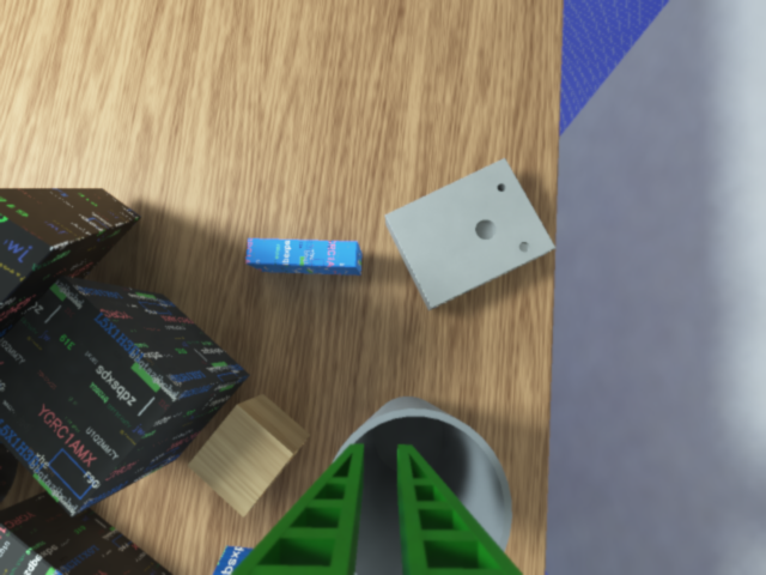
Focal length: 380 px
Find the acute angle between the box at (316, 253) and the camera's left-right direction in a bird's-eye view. 2 deg
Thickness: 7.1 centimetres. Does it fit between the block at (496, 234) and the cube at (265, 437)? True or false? true
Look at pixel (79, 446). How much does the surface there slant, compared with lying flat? 0 deg
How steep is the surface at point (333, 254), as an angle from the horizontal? 0 deg
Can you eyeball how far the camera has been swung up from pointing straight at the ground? 8 deg
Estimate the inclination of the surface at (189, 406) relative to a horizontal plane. 90 deg
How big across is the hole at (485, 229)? 1.4 centimetres
